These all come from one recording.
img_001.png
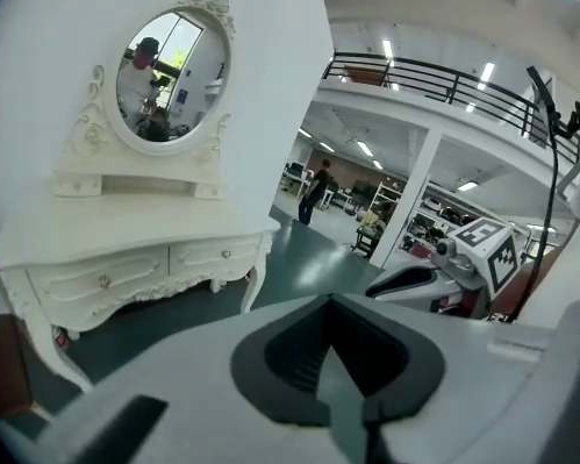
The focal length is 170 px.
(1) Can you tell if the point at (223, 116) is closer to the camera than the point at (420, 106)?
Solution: yes
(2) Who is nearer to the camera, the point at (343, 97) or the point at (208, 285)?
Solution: The point at (208, 285), it seems.
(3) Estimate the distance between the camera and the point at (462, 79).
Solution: Looks like 5.3 feet.
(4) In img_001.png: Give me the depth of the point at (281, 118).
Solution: I'd estimate 3.7 feet.
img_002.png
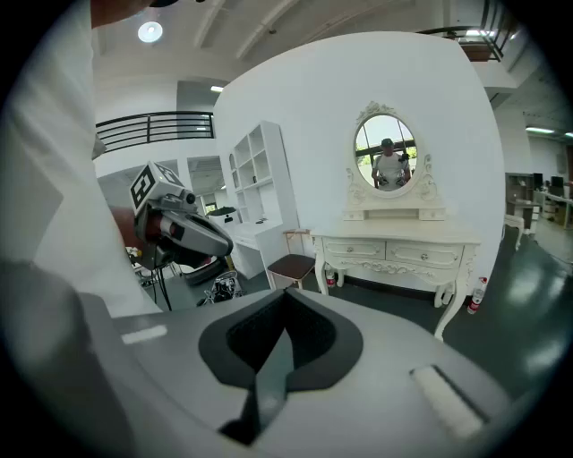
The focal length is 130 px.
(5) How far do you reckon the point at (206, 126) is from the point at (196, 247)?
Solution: 13.6 feet or so.
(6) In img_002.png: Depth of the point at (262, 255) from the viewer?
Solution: Around 4.3 feet.
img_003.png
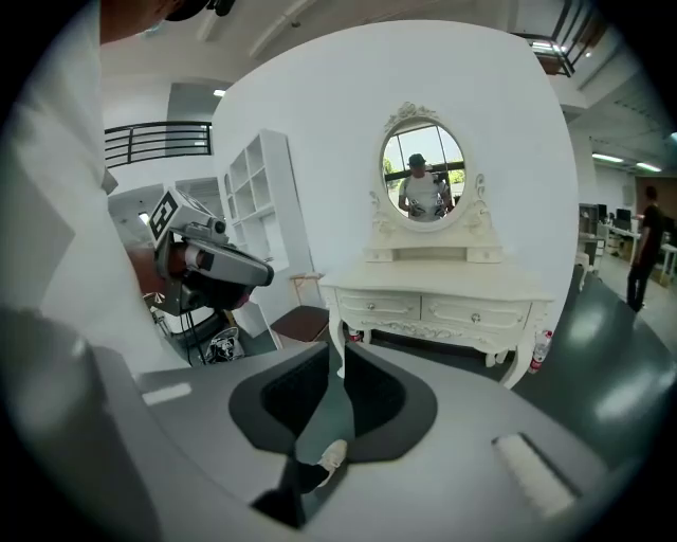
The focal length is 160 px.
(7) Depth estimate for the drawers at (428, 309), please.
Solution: Depth: 1.8 feet.
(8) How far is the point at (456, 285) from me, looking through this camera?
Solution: Roughly 1.7 feet.
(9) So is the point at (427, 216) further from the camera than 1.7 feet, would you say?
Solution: yes
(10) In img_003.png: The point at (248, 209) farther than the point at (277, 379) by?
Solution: By about 5.1 feet.
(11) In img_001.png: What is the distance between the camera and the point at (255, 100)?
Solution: 2.9 feet or so.
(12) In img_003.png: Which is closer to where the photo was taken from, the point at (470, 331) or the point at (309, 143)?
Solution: It's the point at (470, 331).
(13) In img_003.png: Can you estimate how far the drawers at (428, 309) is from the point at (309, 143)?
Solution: Around 4.6 feet.
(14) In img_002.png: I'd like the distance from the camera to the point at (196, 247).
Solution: 0.5 feet from the camera.
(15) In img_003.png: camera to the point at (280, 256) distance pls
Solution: 5.6 feet or so.
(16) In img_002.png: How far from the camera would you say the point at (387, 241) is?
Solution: Around 2.0 feet.
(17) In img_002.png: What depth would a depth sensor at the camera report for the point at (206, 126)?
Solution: Its depth is about 8.9 feet.
